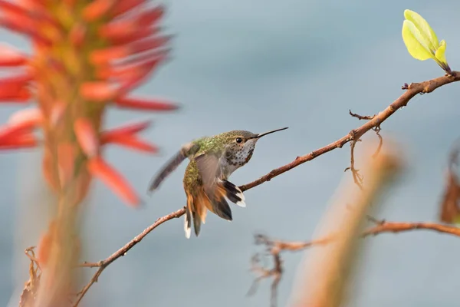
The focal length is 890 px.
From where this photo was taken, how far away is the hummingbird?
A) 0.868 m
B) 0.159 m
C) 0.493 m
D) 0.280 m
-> C
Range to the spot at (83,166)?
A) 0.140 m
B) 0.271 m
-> B
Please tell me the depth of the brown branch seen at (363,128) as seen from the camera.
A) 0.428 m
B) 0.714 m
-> A
